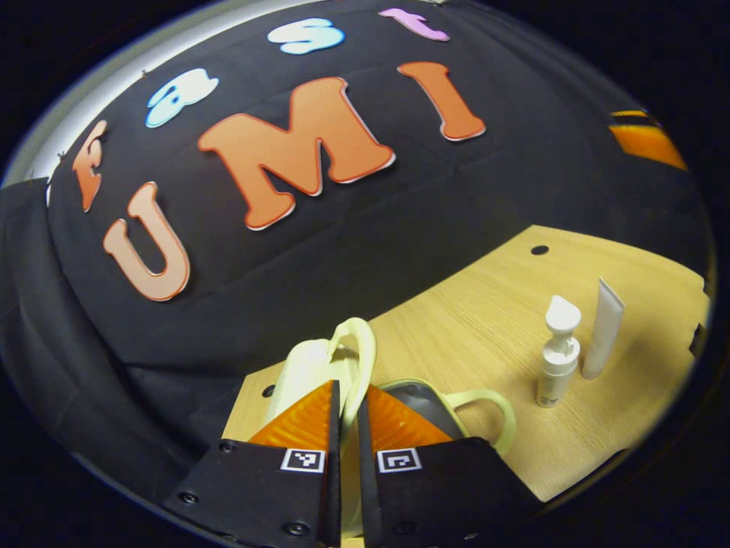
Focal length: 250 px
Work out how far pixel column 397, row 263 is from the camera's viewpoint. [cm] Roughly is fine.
The camera is 63 cm from pixel column 397, row 263.
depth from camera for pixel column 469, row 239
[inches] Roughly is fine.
Depth: 25 in.
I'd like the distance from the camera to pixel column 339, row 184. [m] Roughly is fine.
Pixel column 339, row 184 sits about 0.52 m away.
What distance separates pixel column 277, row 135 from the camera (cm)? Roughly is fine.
Around 43 cm.
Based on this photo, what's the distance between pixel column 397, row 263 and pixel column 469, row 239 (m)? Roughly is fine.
roughly 0.23 m
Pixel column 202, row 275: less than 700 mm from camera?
yes
